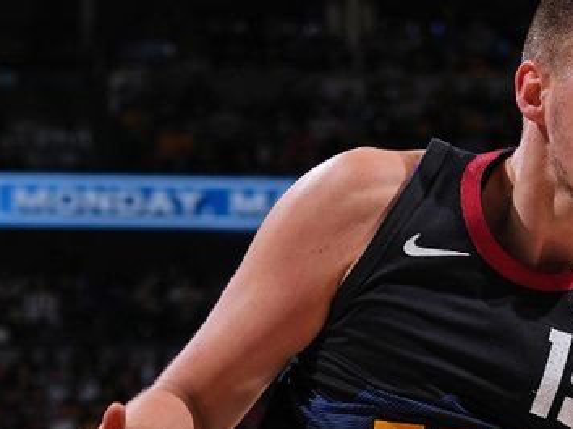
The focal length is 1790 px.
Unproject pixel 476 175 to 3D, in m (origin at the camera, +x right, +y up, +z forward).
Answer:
(0.40, 0.08, 3.77)

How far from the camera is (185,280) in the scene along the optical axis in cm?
2334

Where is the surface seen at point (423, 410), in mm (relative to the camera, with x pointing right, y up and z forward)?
(271, -388, 3535)

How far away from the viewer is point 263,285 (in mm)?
3650

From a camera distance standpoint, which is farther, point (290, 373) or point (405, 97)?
point (405, 97)

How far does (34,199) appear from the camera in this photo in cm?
2253

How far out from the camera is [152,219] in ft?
74.4

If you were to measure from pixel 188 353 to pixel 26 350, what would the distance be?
18691mm

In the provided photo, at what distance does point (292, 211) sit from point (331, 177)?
0.11 meters

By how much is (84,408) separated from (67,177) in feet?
11.4

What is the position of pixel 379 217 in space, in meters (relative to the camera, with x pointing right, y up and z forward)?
(0.19, -0.01, 3.71)

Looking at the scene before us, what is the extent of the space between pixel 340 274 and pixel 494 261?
318 mm

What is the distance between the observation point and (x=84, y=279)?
940 inches

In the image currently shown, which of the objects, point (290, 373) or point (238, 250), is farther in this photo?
point (238, 250)

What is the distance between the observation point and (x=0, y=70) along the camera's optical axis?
25633 mm

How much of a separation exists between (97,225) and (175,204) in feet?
3.31

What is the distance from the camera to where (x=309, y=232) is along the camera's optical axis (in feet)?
12.0

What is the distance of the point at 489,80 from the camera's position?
25.3m

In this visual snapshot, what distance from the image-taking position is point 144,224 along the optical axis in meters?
22.7

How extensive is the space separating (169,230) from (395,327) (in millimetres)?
20807
